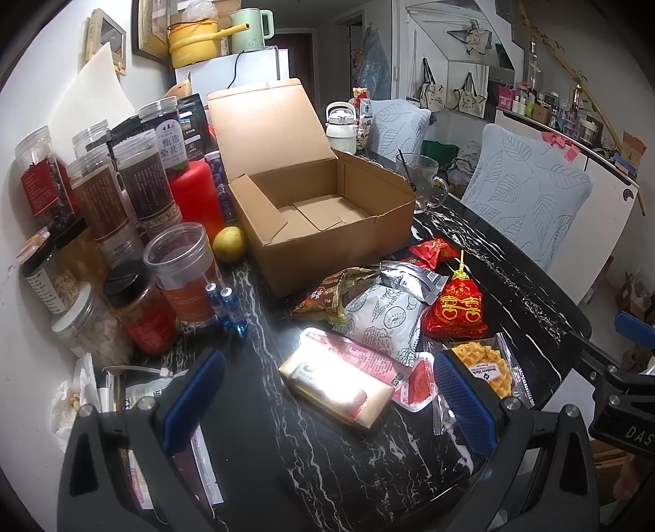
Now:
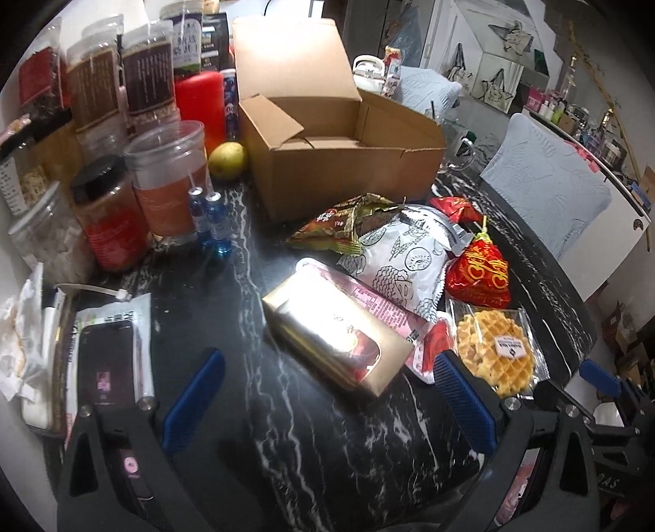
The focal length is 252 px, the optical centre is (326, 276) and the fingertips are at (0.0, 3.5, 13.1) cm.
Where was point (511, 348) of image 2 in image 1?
[485, 372]
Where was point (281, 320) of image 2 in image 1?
[295, 382]
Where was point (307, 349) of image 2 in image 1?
[316, 400]
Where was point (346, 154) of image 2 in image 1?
[327, 235]
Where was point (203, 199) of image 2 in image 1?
[219, 294]
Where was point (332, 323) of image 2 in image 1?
[332, 379]
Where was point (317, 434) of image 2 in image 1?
[332, 459]
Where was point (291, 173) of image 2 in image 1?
[284, 259]
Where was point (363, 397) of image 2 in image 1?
[361, 429]
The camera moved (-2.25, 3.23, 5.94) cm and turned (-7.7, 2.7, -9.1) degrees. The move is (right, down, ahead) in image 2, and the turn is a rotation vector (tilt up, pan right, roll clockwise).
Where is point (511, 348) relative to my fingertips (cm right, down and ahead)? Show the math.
In image 1: (485, 372)
Lens distortion: too large to triangulate
Depth by eye ≈ 16.7 cm
Right of the camera ≈ 16.0 cm
Down from the camera ≈ 6.2 cm
From the fingertips = (right, down, depth) - fingertips = (16.0, 6.2, 16.7) - (0.0, 3.5, 13.1) = (16.0, 2.7, 3.6) cm
Between the fingers? no
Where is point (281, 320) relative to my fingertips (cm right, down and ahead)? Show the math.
In image 1: (295, 382)
Lens distortion: too large to triangulate
Depth by eye ≈ 16.4 cm
Right of the camera = (x - centre x) · depth / focal length = (281 - 326) · 16.4 / 252 = -2.9 cm
Down from the camera = (y - centre y) · depth / focal length = (320 - 276) · 16.4 / 252 = 2.9 cm
From the fingertips = (right, down, depth) - fingertips = (-2.9, 2.9, 16.4) - (0.0, 3.5, 13.1) = (-2.9, -0.6, 3.3) cm
Between the fingers? no
